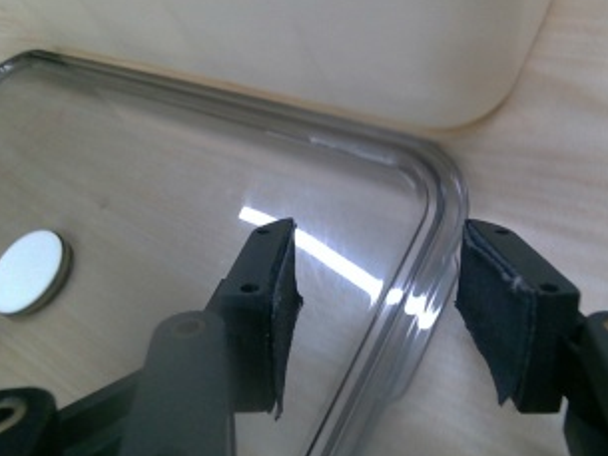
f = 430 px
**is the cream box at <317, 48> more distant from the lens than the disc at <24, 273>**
no

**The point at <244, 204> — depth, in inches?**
approx. 6.5 in

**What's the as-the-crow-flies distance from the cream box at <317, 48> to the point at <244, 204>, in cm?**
approx. 6.2 cm

